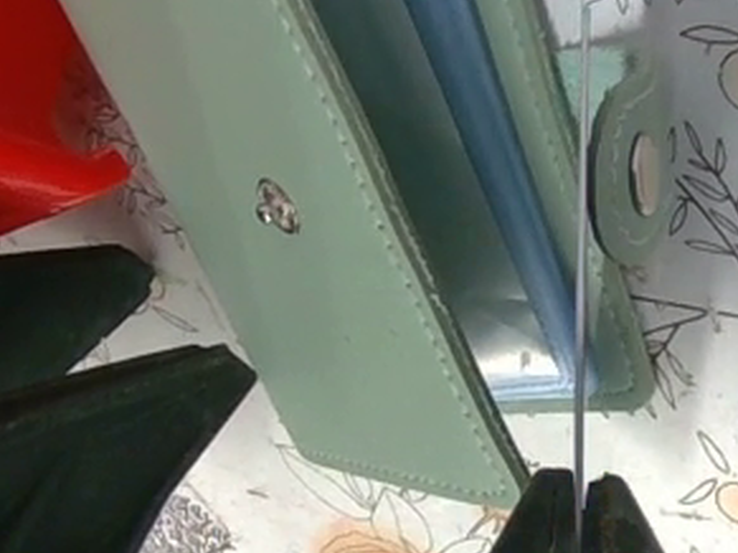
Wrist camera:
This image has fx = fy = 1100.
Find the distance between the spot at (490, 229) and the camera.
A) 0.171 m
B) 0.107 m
A
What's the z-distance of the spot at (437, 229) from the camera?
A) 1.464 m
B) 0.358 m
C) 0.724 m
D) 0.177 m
D
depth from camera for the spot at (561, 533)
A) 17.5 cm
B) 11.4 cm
B
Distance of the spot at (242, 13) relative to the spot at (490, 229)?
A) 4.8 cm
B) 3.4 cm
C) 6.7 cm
A
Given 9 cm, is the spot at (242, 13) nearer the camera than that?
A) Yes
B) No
B
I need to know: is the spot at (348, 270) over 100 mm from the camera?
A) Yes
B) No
A
